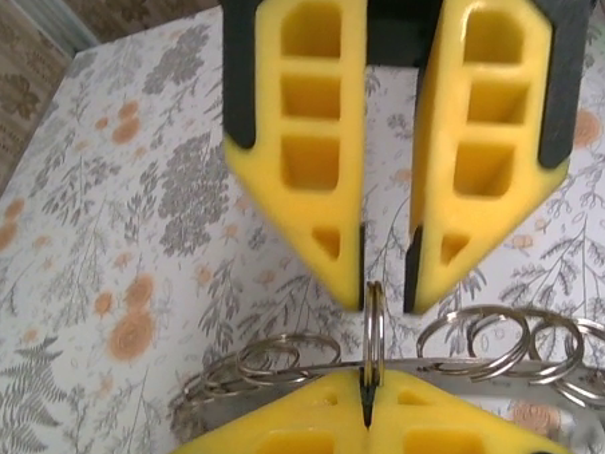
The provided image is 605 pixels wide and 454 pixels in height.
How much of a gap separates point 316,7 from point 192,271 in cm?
40.1

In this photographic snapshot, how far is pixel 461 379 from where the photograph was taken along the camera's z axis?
1.048 feet

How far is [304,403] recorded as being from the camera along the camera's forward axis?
3.12 inches

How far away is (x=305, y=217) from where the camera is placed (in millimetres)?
95

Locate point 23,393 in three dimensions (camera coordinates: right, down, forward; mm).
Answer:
(-240, 143, 481)

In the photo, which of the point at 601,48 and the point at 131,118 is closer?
the point at 601,48

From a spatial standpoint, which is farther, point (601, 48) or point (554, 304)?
point (601, 48)

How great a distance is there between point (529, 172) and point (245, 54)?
0.182 feet

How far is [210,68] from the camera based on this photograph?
646mm

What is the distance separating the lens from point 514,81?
0.089 metres

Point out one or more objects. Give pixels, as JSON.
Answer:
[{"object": "keyring", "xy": [376, 319]}, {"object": "flat metal band", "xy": [467, 364]}]

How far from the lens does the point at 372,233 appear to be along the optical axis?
0.413 meters

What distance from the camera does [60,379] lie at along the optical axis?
0.472 m

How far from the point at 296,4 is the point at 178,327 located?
1.273 feet

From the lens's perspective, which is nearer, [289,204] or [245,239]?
[289,204]

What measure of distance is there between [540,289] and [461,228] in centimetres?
27.3

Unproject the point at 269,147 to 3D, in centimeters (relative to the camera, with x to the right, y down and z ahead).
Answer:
(-0.6, -1.4, 9.5)

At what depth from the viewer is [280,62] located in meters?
0.093
